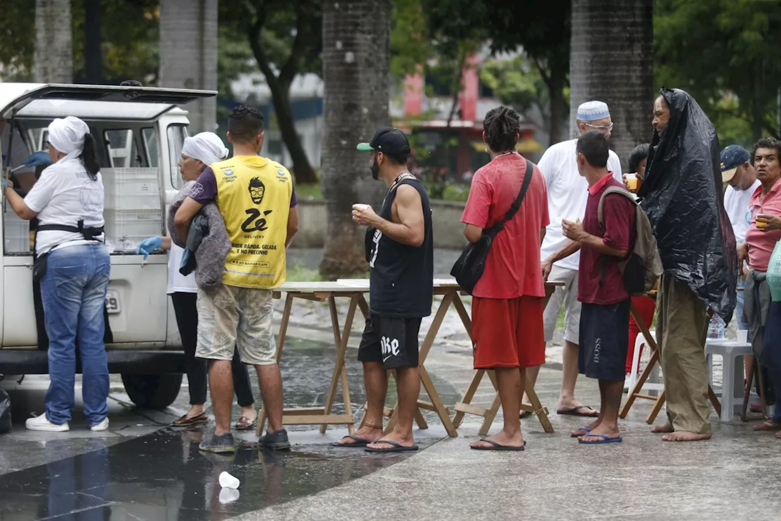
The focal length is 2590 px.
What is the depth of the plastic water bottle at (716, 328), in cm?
1732.8
